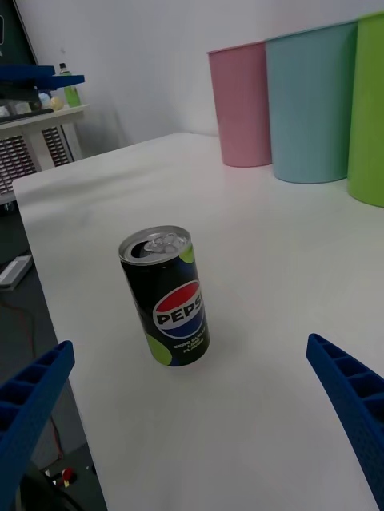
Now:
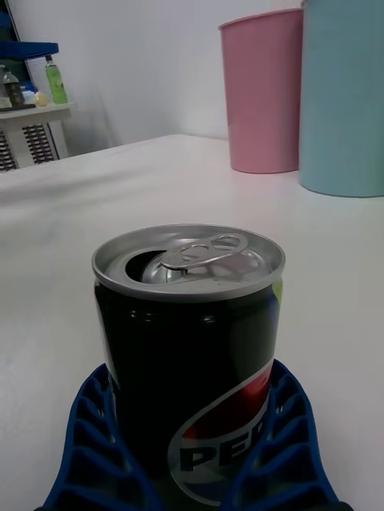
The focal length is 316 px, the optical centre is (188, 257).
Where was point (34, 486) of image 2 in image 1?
[102, 339]
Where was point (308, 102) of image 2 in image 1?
[273, 113]
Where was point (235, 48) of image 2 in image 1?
[220, 70]
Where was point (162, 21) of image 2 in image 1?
[164, 35]
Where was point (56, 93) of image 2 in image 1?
[70, 97]
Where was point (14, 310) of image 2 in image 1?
[71, 268]
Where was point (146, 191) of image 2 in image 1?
[155, 185]
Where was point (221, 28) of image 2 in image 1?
[208, 54]
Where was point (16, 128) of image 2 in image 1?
[36, 131]
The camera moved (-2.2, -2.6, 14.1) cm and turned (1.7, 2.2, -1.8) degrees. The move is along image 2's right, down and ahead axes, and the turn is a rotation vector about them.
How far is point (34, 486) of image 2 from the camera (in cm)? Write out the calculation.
Match in image 1: (102, 339)
Lens distortion: too large to triangulate
Estimated depth: about 14.5 cm
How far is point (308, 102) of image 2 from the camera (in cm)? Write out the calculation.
Match in image 1: (273, 113)
Lens distortion: small
Without the rotation = (273, 113) rotated by (-1.7, -2.2, 1.8) degrees = (263, 128)
Parallax in x = 263 - 308 = -45 px
Pixels from centre = 263 - 188 = 75 px
Depth = (focal length * move right - pixels from centre * move ahead) / parallax = (316 * (-2.2) - 75 * 14.1) / (-45) = (-695.2 - 1057.5) / (-45) = -1752.7 / (-45) = 38.9 cm
